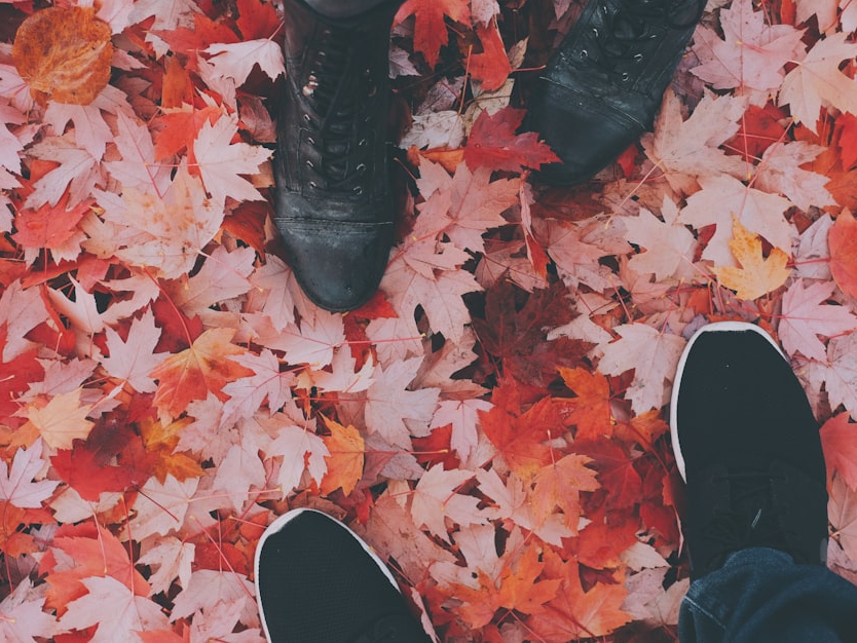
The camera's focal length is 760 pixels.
A ruler laid along the orange maple leaf at (197, 373) would read about 75 mm.
From the lens, the pale pink maple leaf at (745, 48) is about 585 mm away.
The distance of the orange maple leaf at (197, 373) from the leather upper of boot at (334, 152) is about 196 mm.
